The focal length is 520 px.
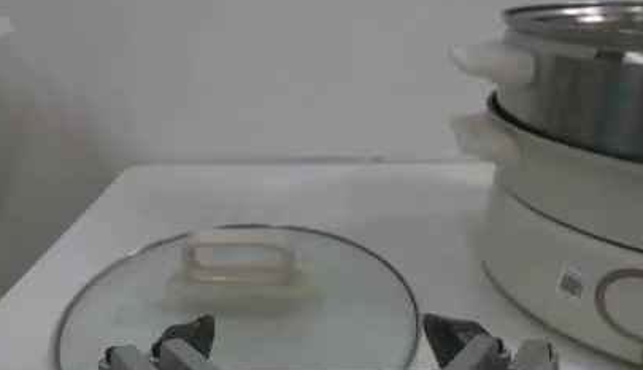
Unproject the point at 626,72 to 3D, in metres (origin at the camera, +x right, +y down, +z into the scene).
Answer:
(0.172, -0.063, 0.304)

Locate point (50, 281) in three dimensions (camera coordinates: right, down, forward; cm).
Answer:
(-24.8, 8.8, 45.8)

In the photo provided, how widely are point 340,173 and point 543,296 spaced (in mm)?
358

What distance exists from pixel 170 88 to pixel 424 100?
34.5 centimetres

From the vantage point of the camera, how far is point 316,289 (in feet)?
1.458

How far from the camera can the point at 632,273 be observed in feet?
1.095

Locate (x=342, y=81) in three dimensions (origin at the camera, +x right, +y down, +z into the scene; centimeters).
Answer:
(2.6, -13.7, 70.4)

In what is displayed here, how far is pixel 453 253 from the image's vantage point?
1.675ft

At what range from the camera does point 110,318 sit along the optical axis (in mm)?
405

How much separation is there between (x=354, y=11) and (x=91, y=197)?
46.5 cm

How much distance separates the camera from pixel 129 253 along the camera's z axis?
50.7cm

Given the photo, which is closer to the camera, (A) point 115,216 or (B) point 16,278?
(A) point 115,216

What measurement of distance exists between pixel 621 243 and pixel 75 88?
0.670m

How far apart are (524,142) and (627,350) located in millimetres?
153

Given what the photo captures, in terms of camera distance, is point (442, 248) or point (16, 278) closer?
point (442, 248)

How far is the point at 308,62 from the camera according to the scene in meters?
0.694

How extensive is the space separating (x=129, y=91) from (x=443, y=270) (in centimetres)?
48.7

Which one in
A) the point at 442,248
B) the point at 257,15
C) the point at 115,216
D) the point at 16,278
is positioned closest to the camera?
the point at 442,248

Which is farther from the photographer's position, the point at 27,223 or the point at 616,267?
the point at 27,223

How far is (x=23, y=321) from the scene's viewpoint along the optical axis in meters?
0.403

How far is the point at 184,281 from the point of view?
0.408 meters

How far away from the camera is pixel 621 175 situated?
0.323 metres

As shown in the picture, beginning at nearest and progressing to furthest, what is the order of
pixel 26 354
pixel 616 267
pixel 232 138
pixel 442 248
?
pixel 616 267
pixel 26 354
pixel 442 248
pixel 232 138
